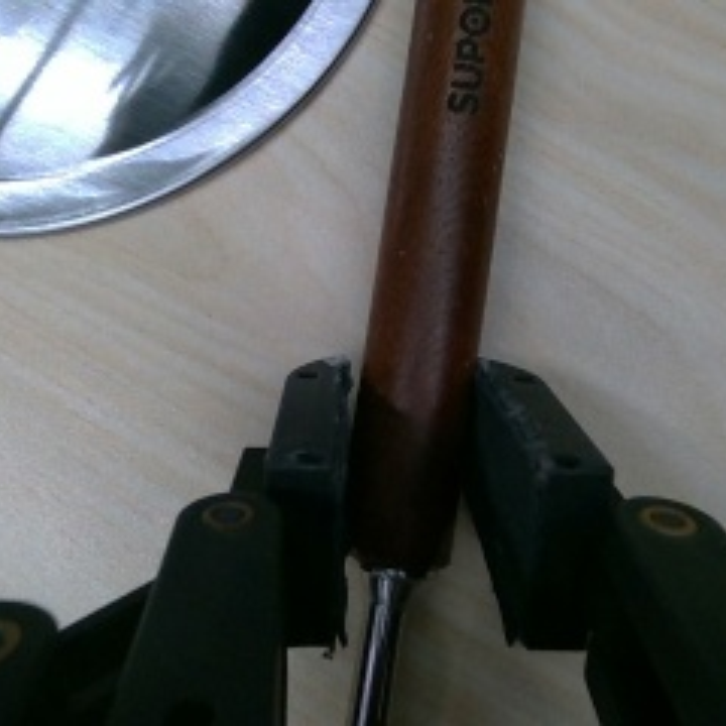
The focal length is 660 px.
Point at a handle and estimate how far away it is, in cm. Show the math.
Position in the image: (437, 304)
Edges: (365, 353), (473, 367)
Size in the image = √((473 − 365)² + (367 − 353)²) = 109 px
Actual size ≈ 1.5 cm
Depth = focal length × actual size / size in the image = 660 × 1.5 / 109 = 9.1 cm
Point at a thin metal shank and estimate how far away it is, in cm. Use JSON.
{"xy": [382, 648], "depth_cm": 8.5}
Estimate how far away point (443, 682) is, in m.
0.111
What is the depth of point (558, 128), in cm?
11.8
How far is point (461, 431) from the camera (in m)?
0.088
